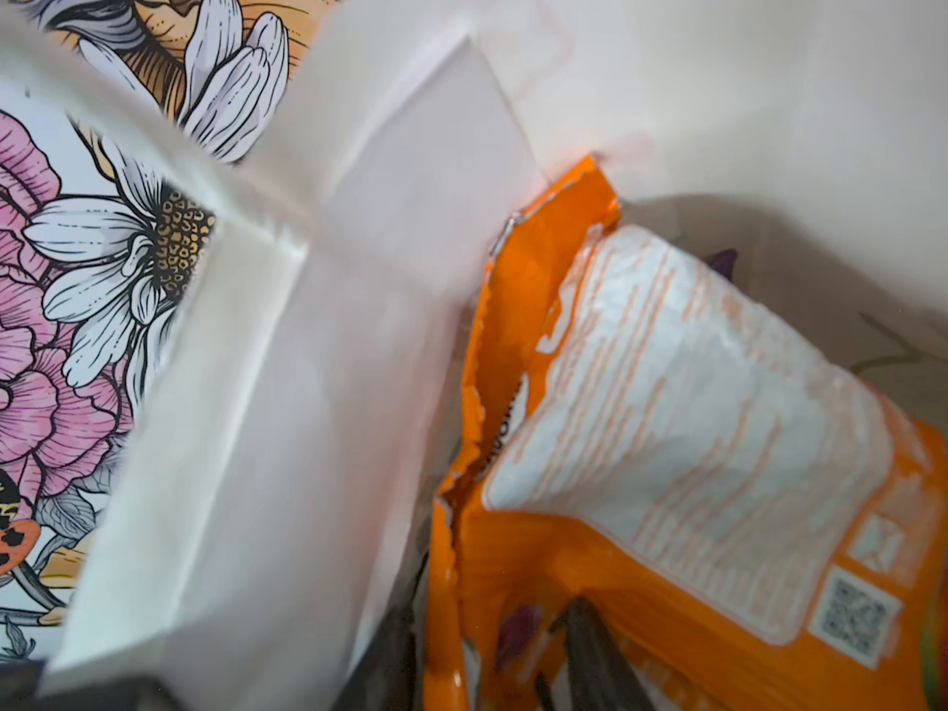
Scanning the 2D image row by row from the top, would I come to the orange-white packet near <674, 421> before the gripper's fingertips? yes
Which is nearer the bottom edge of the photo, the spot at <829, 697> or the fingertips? the spot at <829, 697>
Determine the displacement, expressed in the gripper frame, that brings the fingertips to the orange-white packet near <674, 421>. right by 3.3 cm; up by 4.1 cm; forward by 0.8 cm
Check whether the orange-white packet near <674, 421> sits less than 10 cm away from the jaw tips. yes
